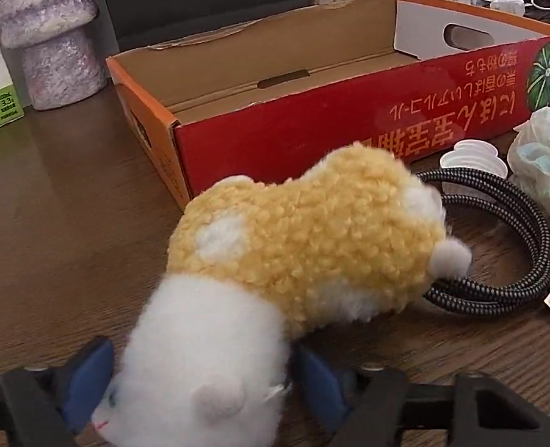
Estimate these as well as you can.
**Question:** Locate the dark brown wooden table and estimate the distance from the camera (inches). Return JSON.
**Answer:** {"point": [39, 204], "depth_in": 12.3}

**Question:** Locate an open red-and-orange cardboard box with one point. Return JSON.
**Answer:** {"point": [339, 113]}

